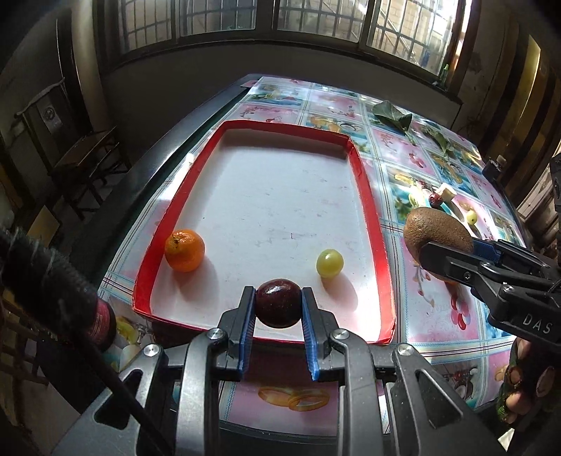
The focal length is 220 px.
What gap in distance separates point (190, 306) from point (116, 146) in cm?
142.0

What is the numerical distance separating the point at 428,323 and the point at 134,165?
43.4cm

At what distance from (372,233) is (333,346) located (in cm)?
15.4

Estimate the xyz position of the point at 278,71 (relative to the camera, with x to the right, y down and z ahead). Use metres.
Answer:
(0.002, -1.011, 1.038)

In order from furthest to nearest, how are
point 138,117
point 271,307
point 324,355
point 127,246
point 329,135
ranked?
1. point 138,117
2. point 329,135
3. point 127,246
4. point 271,307
5. point 324,355

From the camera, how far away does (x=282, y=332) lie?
161 mm

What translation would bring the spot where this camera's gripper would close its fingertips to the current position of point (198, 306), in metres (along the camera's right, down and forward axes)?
(-0.066, 0.023, 0.035)

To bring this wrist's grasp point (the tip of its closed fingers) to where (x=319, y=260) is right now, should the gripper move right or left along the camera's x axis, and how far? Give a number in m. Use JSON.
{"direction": "right", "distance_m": 0.035}

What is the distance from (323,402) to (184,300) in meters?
0.141

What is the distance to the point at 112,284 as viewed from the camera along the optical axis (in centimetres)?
16.7

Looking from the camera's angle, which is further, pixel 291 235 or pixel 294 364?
pixel 291 235

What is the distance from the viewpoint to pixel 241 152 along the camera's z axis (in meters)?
0.293

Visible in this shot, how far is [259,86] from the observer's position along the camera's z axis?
48.4cm

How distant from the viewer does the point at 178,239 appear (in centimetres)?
16.4

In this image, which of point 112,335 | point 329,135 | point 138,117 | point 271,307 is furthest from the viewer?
point 138,117

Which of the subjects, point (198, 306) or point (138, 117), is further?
point (138, 117)

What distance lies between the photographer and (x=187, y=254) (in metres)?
0.165

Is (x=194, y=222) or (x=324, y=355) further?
(x=194, y=222)

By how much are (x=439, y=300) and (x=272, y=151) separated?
29.5cm

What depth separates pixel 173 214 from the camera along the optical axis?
19.7 cm

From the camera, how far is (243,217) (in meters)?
0.223

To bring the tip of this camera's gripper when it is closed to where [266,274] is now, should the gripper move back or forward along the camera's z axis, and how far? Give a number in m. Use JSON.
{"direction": "forward", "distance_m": 0.058}

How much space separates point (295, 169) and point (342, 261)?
0.503 feet

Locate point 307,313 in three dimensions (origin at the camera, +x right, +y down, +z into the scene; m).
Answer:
(0.014, 0.036, 0.098)

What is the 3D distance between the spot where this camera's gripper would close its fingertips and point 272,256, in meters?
0.070

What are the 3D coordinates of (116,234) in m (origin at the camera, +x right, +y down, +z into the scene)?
(-0.185, -0.003, 0.198)

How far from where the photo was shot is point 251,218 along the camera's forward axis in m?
0.223
